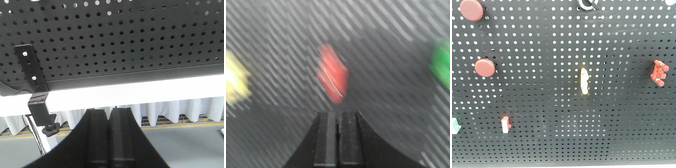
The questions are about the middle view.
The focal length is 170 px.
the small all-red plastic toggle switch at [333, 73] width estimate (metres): 0.049
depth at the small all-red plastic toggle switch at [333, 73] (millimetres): 271
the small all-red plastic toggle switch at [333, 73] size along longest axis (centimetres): 8.4
